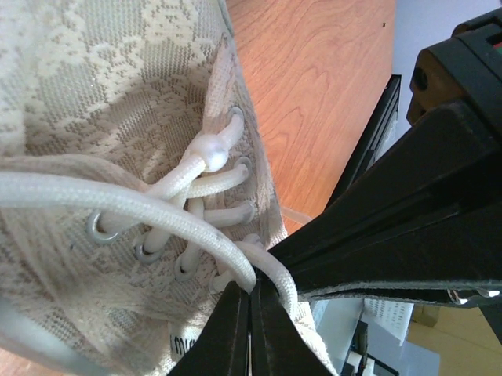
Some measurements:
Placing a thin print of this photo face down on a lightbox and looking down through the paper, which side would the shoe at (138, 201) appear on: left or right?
right
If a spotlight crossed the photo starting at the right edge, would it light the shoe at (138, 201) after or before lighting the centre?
after
